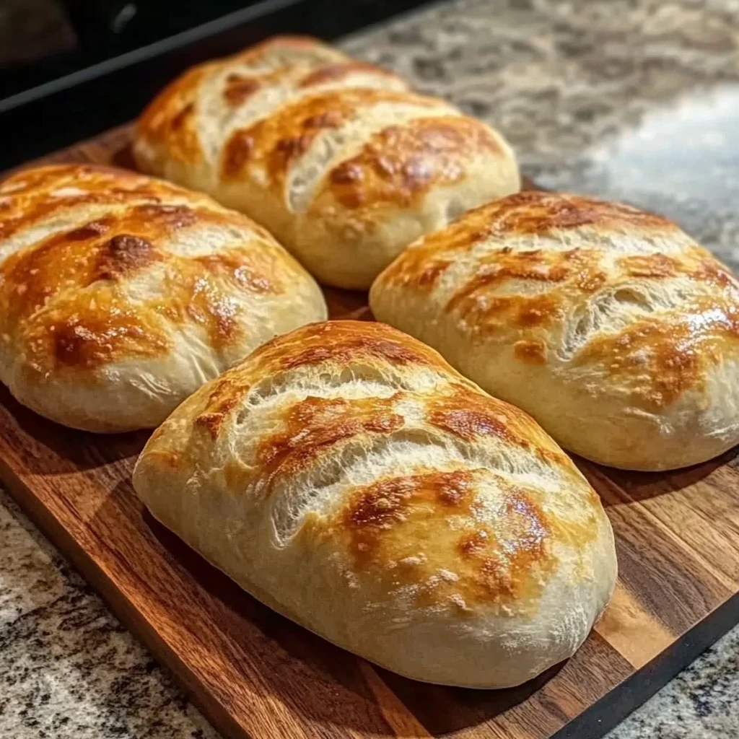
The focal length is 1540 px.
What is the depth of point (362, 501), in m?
0.47
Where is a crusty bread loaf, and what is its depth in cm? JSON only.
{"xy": [385, 505], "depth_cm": 46.5}
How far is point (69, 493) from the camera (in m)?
0.53
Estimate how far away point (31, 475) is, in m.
0.54
